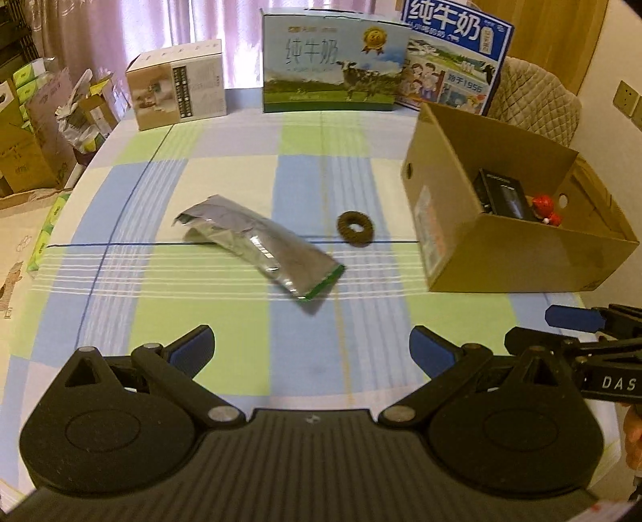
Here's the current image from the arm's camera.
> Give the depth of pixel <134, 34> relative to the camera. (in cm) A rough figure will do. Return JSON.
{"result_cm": 95}
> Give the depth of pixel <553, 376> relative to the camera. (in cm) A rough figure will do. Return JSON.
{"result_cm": 7}
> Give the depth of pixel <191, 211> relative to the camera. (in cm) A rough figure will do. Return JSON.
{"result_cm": 30}
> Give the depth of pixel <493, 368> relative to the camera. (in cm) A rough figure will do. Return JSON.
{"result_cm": 8}
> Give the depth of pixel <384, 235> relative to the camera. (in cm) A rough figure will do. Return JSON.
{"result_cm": 37}
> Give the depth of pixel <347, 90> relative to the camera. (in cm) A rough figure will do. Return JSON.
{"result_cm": 52}
